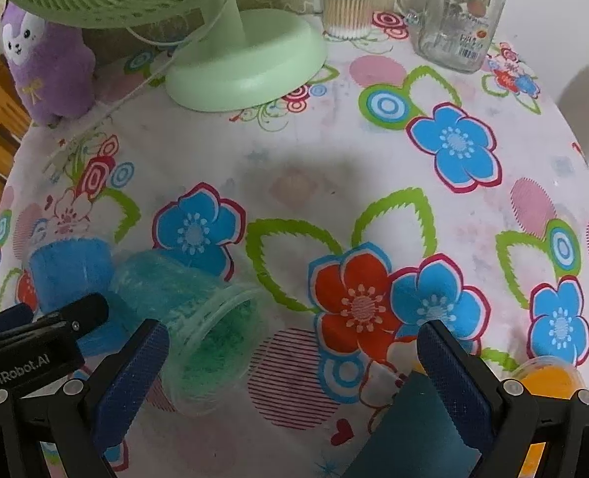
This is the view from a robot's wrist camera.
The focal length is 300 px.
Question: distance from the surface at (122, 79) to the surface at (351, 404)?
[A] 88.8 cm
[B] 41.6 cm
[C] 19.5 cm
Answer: [B] 41.6 cm

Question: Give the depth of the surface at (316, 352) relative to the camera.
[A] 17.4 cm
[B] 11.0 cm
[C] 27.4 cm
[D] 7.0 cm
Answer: [A] 17.4 cm

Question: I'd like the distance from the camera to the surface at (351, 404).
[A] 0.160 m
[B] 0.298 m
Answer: [A] 0.160 m

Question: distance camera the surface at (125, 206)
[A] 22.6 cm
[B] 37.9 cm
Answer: [A] 22.6 cm

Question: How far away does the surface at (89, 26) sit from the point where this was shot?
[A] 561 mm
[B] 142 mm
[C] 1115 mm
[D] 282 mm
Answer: [B] 142 mm

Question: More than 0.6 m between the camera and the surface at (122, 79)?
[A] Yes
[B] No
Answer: [B] No

